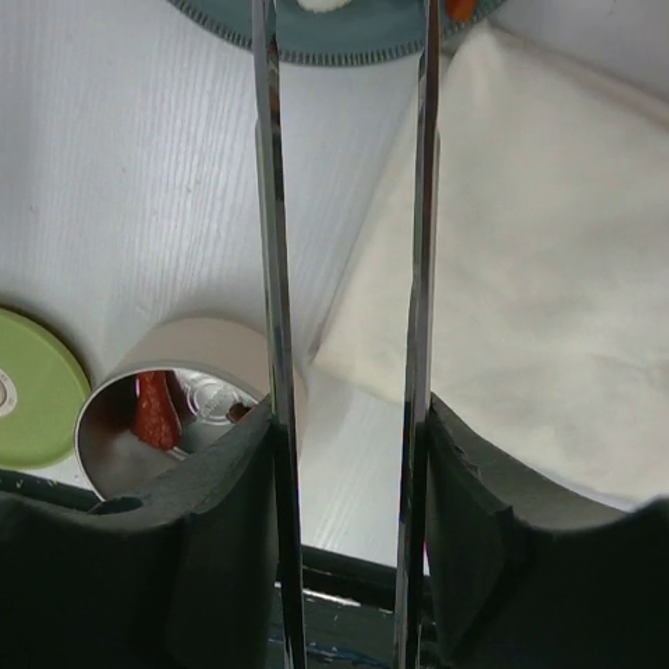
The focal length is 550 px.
Question: Would the cream cloth at (619, 272) appear on the left or right if this photo were shown unmirrored?
Answer: Right.

Question: Which side edge of the frame is the lime-green lid closest to: right or left?
Answer: Left.

Question: If the gripper visits the lime-green lid and then comes home, is the outward part of the trip rightward as seen from the wrist camera?
Answer: No.

Question: Cropping away the half of the image without the part of the cream cloth at (619, 272), which half would be kept, left or right?
Answer: Right.

